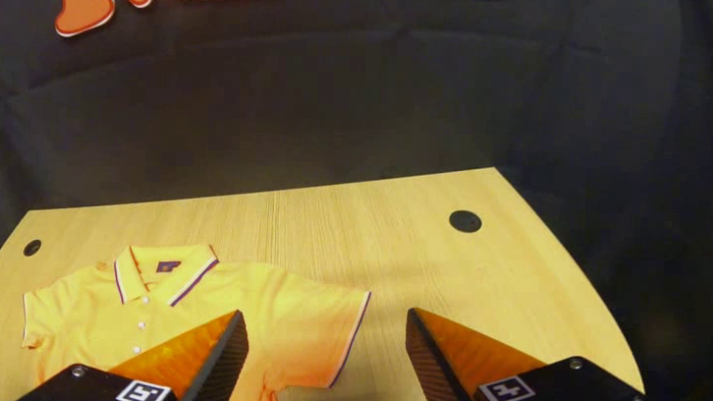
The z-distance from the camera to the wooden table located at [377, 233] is 469 millimetres.
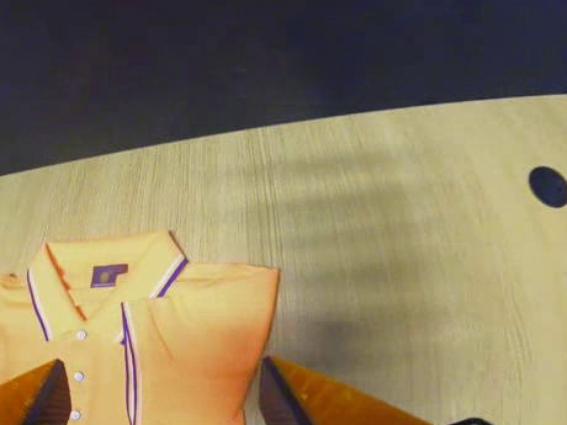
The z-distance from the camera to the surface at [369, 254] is 352 millimetres.
